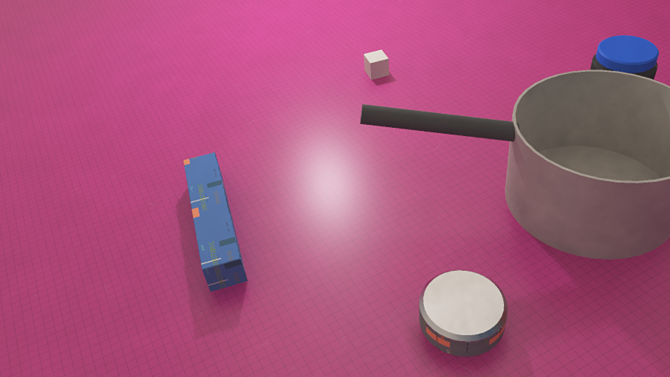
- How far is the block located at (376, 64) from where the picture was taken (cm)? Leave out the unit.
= 93.1
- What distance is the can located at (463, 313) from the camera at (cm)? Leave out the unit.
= 56.9
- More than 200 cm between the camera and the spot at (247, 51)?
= No
